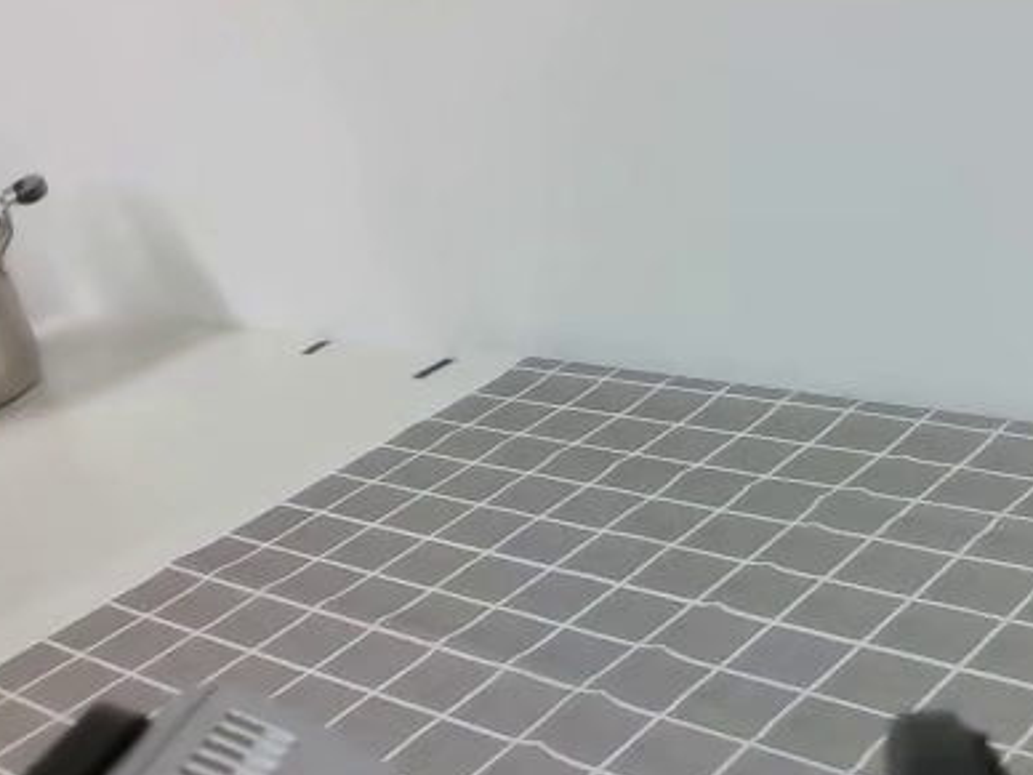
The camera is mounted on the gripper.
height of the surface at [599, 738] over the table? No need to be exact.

It's 0 centimeters up.

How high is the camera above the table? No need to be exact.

It's 36 centimeters up.

